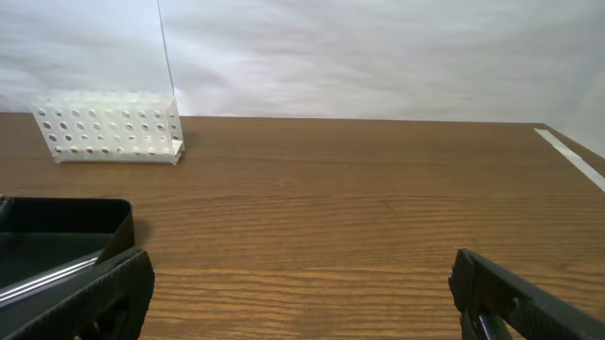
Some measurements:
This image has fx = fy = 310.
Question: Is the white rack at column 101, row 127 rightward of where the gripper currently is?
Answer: No.

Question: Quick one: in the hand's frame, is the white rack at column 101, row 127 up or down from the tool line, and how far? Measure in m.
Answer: down: 0.075

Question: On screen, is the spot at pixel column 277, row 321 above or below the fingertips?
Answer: Below.

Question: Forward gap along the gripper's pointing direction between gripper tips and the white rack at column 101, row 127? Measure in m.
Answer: 0.334

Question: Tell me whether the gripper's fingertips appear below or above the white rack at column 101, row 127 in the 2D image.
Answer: Below.

